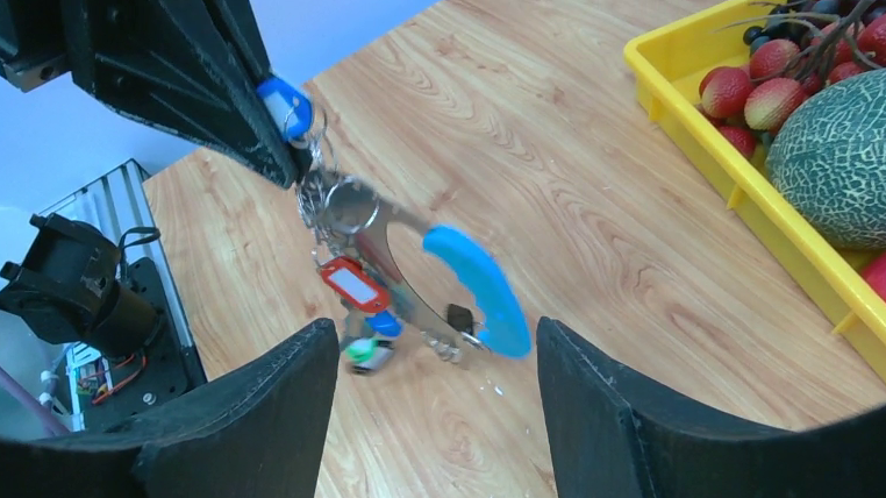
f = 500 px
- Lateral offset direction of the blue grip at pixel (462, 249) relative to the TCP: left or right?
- right
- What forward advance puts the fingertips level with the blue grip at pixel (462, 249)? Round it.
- Still 7 centimetres.
